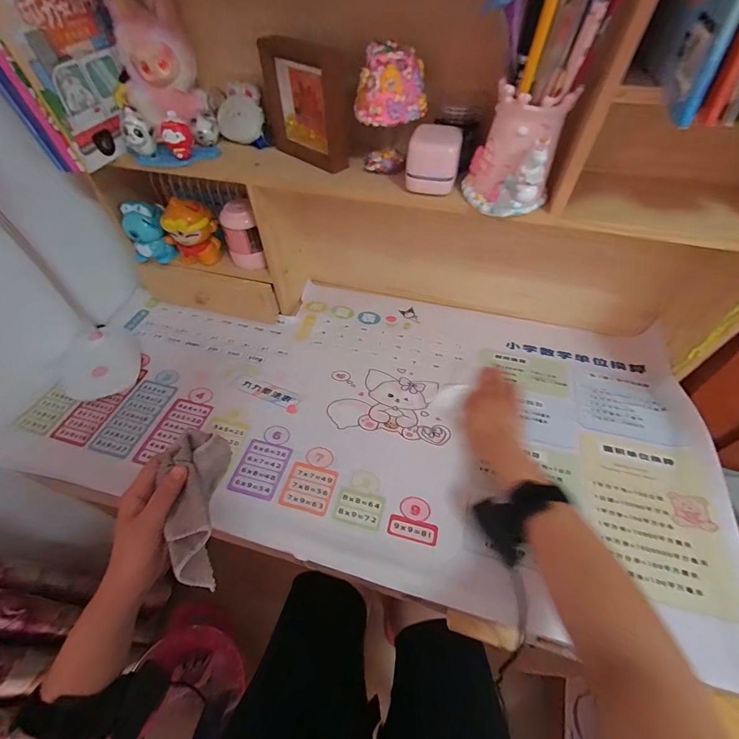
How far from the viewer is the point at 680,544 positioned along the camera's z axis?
0.42 metres

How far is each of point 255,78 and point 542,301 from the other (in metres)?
0.58

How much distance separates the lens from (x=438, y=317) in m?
0.68

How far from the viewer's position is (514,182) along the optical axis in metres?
0.36

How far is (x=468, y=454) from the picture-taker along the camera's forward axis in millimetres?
495

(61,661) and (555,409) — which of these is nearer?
(61,661)

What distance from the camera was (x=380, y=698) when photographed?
53.3 centimetres

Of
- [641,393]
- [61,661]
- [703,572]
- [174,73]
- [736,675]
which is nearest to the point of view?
[61,661]

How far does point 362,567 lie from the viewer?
41.6 centimetres

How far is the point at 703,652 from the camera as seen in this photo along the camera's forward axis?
0.35 metres

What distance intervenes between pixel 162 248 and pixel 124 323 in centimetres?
16.7

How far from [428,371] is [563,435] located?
22.3cm

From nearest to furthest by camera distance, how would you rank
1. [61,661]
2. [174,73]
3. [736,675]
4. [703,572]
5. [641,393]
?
1. [61,661]
2. [736,675]
3. [703,572]
4. [174,73]
5. [641,393]

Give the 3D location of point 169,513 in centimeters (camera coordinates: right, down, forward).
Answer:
(-20.1, 14.5, 35.2)

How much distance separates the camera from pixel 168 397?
1.826 feet

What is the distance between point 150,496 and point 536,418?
1.692ft

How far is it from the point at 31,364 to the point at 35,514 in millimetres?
242

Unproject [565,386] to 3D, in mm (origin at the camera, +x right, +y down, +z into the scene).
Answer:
(319, 28, 568)

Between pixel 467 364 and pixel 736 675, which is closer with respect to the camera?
pixel 736 675

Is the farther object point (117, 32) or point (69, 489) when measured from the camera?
point (69, 489)

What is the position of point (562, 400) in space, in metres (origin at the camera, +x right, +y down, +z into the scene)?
(0.305, 0.049, 0.554)

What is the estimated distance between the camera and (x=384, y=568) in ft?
1.36

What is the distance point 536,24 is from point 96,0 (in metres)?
0.52
